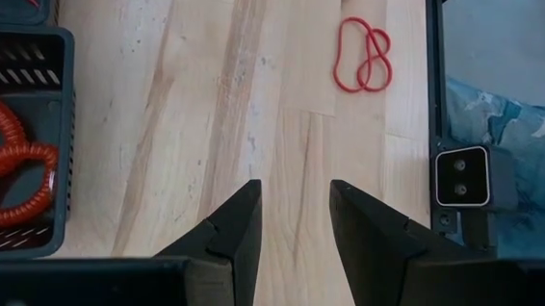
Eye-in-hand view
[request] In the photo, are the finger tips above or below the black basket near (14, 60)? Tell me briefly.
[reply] In the photo, the finger tips are below the black basket near (14, 60).
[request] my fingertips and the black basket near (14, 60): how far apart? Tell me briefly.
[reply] The black basket near (14, 60) lies roughly 17.4 cm from the fingertips.
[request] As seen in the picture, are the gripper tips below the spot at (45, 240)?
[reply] No.
